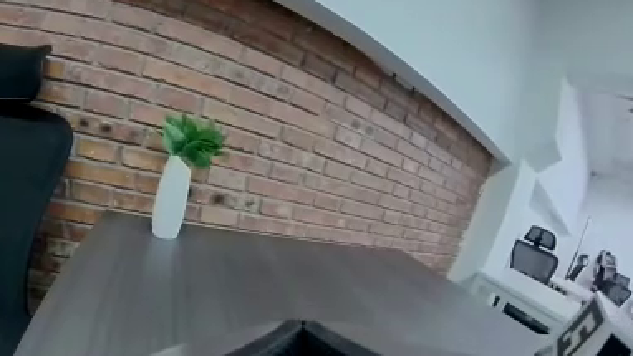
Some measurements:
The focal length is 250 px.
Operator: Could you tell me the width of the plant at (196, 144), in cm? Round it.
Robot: ~14cm
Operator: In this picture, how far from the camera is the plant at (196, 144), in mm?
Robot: ~526mm
